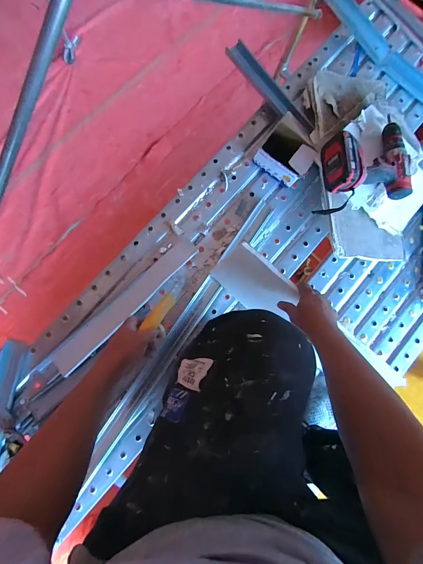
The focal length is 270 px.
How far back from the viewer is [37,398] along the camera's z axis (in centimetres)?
64.9

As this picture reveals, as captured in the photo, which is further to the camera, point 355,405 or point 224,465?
point 355,405

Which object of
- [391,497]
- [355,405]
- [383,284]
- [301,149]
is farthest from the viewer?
[383,284]

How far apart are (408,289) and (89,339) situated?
86.8 cm

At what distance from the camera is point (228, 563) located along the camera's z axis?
0.234 meters

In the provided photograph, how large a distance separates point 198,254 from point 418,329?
0.658 metres

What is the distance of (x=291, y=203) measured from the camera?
2.488 ft

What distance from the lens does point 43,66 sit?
14.26 inches

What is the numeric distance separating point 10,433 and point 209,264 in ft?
2.050

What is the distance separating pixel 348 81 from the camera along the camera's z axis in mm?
770

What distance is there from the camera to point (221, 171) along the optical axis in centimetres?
73.9

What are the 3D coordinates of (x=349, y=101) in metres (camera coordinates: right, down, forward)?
(0.382, -0.501, 0.757)

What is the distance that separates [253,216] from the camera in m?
0.733

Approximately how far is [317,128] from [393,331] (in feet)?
1.949

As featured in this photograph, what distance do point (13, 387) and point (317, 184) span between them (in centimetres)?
93.8

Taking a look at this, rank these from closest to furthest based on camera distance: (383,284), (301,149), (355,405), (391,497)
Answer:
(391,497) → (355,405) → (301,149) → (383,284)

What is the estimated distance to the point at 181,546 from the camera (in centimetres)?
24.5

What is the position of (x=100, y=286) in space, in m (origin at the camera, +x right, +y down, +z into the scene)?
(-0.282, 0.012, 0.693)

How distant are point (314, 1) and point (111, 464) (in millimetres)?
1605

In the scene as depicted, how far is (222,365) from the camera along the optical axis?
30.0 cm

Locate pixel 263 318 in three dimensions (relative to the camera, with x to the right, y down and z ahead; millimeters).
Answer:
(62, 44, 322)

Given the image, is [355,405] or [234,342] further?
[355,405]
